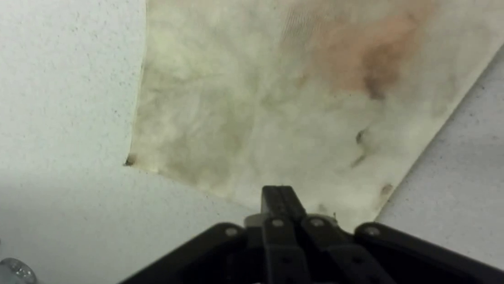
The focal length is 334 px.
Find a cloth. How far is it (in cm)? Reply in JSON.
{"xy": [248, 100], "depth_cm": 33.0}
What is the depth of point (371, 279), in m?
0.09
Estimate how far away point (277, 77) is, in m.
0.31
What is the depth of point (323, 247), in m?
0.11
